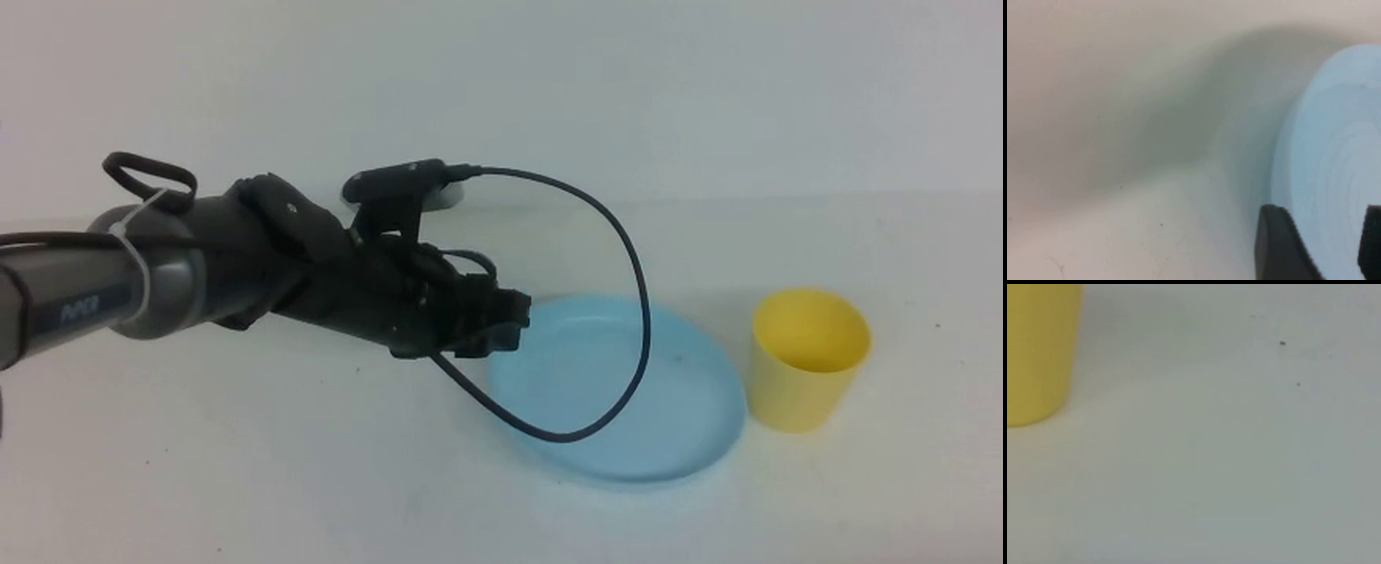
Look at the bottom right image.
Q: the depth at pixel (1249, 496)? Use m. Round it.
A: 0.35 m, roughly.
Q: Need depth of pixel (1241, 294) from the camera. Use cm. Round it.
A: Looks like 48 cm.
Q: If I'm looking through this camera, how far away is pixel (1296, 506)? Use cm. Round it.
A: Looks like 35 cm.
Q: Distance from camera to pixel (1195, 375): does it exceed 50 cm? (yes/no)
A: No.
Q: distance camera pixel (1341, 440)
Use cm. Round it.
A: Roughly 39 cm from the viewpoint.
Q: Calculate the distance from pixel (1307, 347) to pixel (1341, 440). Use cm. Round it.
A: I'd say 7 cm.
